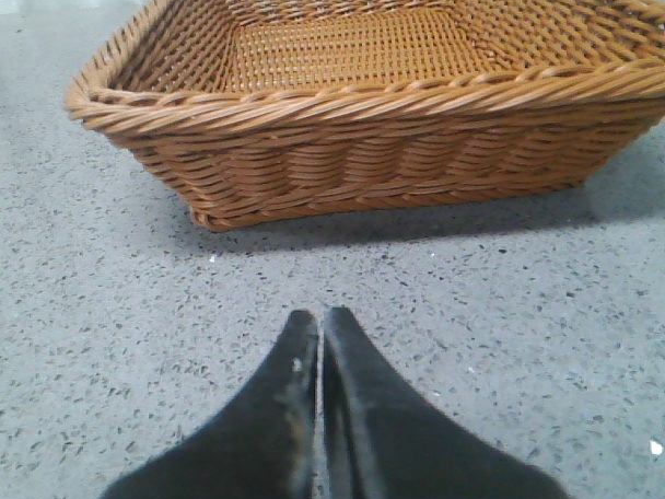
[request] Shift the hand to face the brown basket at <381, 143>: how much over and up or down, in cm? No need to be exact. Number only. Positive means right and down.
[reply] [+3, -3]
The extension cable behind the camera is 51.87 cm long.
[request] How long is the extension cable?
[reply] 51.87 cm
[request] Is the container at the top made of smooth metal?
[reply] No, it's woven wicker.
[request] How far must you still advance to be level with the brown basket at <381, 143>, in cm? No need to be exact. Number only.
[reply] 9
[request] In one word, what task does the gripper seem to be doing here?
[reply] Reaching
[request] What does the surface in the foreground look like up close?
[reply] It is pale grey and covered in fine speckles.
